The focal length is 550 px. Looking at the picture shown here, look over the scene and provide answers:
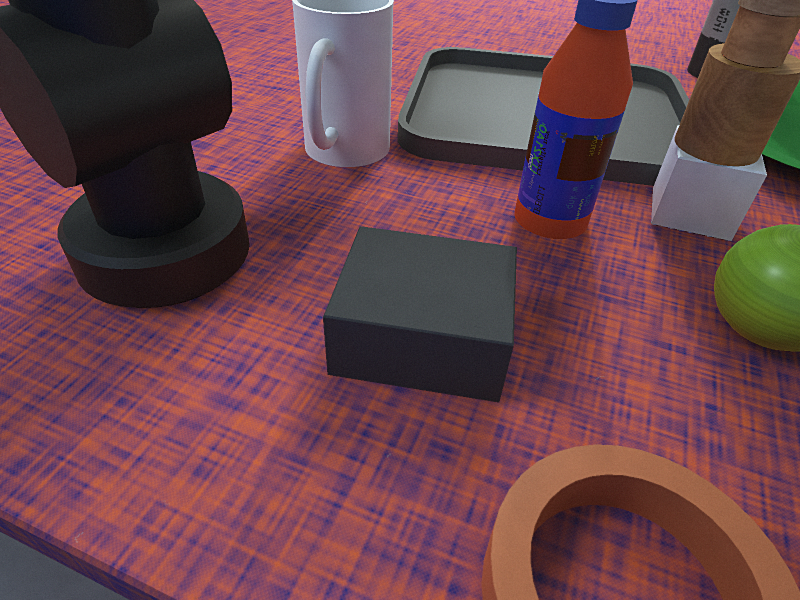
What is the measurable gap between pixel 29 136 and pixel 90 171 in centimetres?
4.1

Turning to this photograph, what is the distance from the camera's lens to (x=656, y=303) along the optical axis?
0.33 metres

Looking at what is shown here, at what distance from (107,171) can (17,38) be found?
0.06 meters

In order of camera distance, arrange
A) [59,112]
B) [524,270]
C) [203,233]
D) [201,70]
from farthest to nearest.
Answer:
[524,270] > [203,233] > [201,70] > [59,112]

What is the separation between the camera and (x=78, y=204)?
31.9cm

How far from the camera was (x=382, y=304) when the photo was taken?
10.06 inches

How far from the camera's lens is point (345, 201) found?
0.40 metres

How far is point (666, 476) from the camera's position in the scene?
0.704ft

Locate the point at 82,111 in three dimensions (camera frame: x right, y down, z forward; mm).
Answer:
(-132, -78, 230)

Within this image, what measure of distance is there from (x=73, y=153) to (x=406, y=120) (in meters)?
0.29

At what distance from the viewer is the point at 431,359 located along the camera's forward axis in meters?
0.26

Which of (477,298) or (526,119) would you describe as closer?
(477,298)

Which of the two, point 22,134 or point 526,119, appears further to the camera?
point 526,119

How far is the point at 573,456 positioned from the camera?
220 millimetres

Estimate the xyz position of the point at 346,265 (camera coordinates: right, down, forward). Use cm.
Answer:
(-2.7, -1.7, 27.6)

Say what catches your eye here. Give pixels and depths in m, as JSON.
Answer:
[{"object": "box", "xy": [423, 313], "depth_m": 0.252}, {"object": "mug", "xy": [345, 78], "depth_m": 0.385}]

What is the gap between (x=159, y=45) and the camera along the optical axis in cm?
24.8

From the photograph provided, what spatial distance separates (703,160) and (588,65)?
0.355ft
